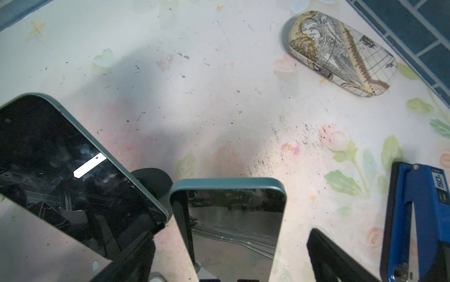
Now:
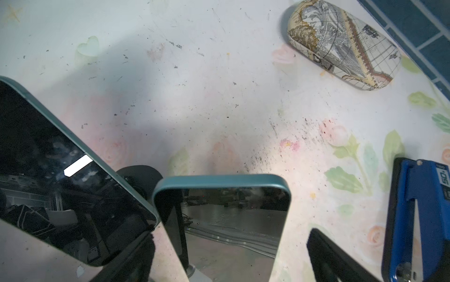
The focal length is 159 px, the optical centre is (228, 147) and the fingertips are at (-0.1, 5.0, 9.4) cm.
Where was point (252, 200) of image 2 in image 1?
[256, 202]
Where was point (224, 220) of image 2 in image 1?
[228, 222]
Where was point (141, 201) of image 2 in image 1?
[154, 200]
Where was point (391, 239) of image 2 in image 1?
[389, 240]
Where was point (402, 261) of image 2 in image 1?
[400, 262]
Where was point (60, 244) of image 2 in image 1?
[79, 238]
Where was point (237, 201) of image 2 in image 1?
[241, 203]
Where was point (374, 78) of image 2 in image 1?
[371, 85]
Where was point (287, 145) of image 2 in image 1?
[288, 149]
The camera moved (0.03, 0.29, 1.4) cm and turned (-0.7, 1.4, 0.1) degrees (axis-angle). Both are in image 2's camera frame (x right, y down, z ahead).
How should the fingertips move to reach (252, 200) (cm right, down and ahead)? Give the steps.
Same point in image 1: (256, 202)
Lens distortion: small
Without the rotation = (256, 202) rotated by (0.7, -1.4, -0.1) degrees = (252, 200)
Parallax in x = 252 − 252 = 0 px, too small to triangulate
Depth ≈ 7.9 cm
Right of the camera ≈ 1.2 cm
Down from the camera ≈ 2.4 cm
From the fingertips = (right, down, depth) − fingertips = (1.2, 2.4, 7.9) − (-0.1, 5.0, 9.4) = (1.3, -2.6, -1.5) cm
Between the fingers? no
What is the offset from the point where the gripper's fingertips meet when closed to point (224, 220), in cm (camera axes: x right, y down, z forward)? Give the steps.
Same point in image 1: (228, 222)
Lens distortion: small
Without the rotation = (228, 222) rotated by (0.7, -1.4, -0.1) degrees = (224, 220)
Parallax in x = 224 − 224 = 0 px, too small to triangulate
Depth ≈ 9.3 cm
Right of the camera ≈ -0.2 cm
Down from the camera ≈ 4.0 cm
From the fingertips = (right, down, depth) − fingertips = (-0.2, 4.0, 9.3) − (-0.1, 5.0, 9.4) = (-0.1, -1.0, -0.1) cm
Between the fingers? yes
